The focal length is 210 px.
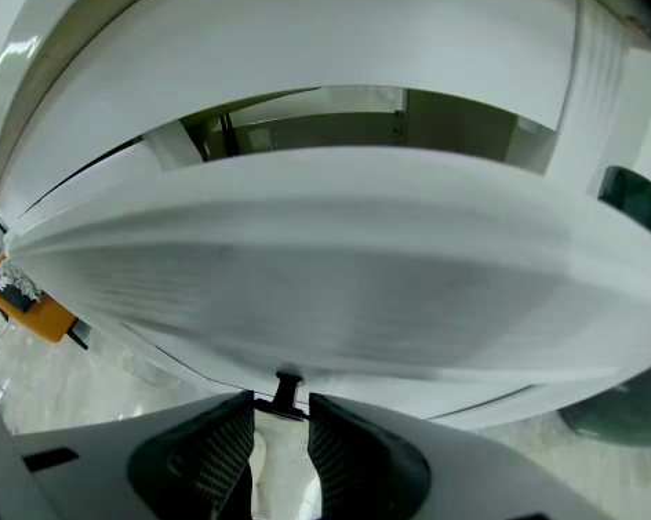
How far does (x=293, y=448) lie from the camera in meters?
0.398

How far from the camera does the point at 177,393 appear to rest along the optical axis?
19.32 inches

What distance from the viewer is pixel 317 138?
452 mm

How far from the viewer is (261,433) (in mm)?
409

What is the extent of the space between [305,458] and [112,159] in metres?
0.678

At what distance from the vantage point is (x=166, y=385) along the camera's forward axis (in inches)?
19.55

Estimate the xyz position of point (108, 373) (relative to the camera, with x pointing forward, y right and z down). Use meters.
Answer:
(0.467, -0.842, 0.424)

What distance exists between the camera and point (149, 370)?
1.675 feet

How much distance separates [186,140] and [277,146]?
327mm

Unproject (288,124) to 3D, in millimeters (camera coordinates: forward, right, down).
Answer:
(433, -71, -306)

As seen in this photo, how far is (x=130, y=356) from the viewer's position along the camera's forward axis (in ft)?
1.707

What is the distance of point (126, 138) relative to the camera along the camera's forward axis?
4.46 inches

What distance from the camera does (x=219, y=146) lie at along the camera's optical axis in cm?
44.1

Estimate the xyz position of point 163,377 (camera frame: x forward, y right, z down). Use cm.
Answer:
(51.0, -55.1, 39.7)
